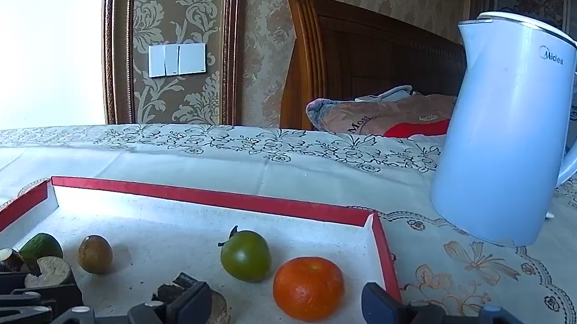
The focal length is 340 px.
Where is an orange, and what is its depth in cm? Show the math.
Pixel: (308, 288)
Edges: (272, 289), (344, 289)
Size in pixels = 344 − 272 = 72 px
Real size ≈ 4.3 cm
Distance = focal length × real size ÷ size in pixels = 340 × 4.3 ÷ 72 = 20.3 cm
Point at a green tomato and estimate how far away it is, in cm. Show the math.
Pixel: (246, 254)
Edges: (220, 248), (271, 262)
Size in pixels = √((271 − 220)² + (262 − 248)²) = 53 px
Real size ≈ 3.5 cm
Distance = focal length × real size ÷ size in pixels = 340 × 3.5 ÷ 53 = 22.5 cm
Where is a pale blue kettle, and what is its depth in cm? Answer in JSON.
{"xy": [516, 129], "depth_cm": 25.9}
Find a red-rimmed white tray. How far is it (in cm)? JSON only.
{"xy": [216, 200], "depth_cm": 27.2}
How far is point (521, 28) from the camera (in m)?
0.220
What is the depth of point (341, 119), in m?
1.007
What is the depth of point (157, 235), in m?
0.264
